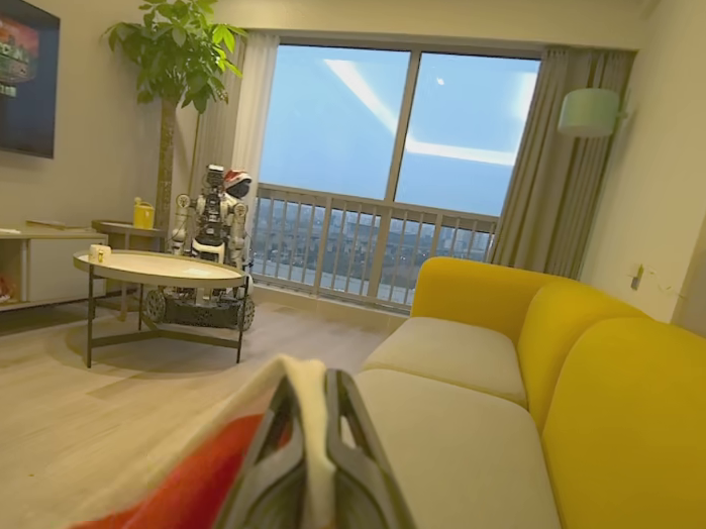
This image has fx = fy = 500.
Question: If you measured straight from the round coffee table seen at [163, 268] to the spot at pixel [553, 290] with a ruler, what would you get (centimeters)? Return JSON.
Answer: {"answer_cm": 156.2}

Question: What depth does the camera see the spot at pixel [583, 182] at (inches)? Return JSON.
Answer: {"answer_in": 110.3}

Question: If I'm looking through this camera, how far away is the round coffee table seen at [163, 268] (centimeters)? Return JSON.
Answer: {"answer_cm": 199.2}

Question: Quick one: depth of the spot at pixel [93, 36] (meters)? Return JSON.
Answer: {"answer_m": 2.417}

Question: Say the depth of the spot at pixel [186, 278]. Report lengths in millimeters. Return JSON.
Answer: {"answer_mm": 1889}

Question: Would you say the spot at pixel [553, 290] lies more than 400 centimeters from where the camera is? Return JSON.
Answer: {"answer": false}

